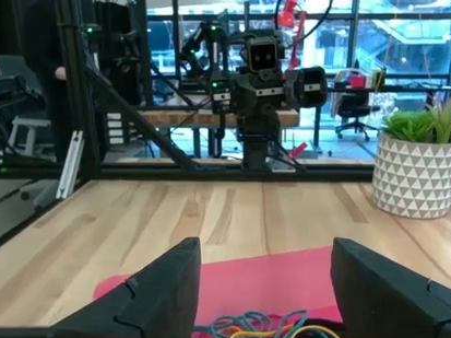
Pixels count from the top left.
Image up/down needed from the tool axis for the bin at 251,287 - down
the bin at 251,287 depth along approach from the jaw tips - 20.4 centimetres
